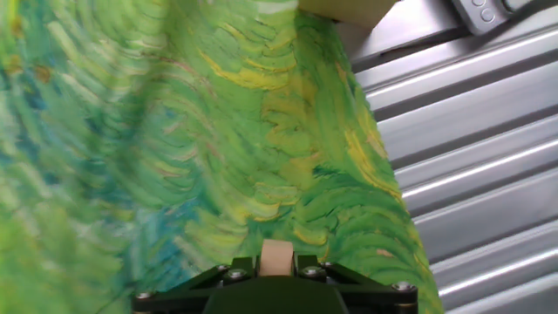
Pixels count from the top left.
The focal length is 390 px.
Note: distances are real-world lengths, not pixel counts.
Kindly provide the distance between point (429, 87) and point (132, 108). 8.7 in
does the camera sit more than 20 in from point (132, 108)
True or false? False
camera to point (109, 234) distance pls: 11.4 in
